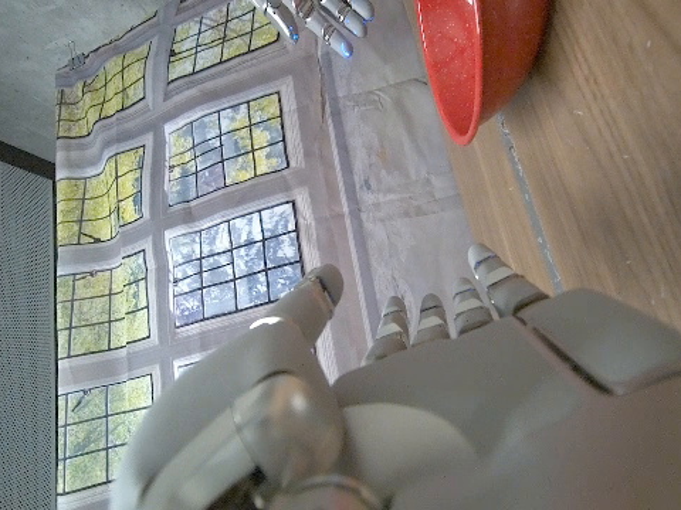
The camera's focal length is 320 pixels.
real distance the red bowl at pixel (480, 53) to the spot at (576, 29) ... 5.5 cm
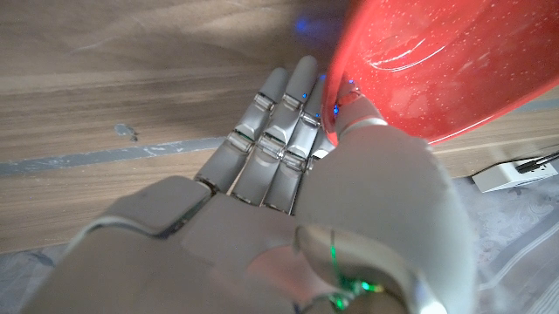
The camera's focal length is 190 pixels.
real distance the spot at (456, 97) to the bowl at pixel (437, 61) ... 2.6 cm
